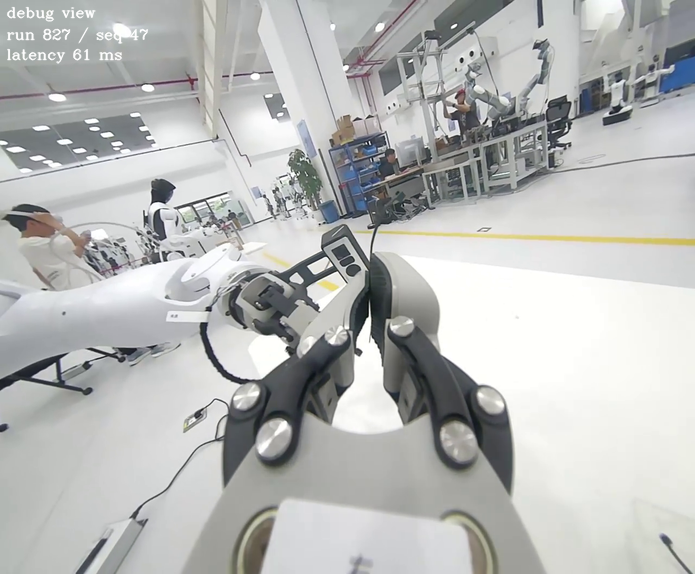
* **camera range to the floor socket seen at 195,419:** 4.8 ft.
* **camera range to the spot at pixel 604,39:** 14.3 ft.
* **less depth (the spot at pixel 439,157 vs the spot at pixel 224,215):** The spot at pixel 439,157.
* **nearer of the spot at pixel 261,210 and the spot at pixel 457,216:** The spot at pixel 457,216.
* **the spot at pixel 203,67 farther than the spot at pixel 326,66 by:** 4.3 ft.
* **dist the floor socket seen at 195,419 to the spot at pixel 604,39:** 26.0 ft.
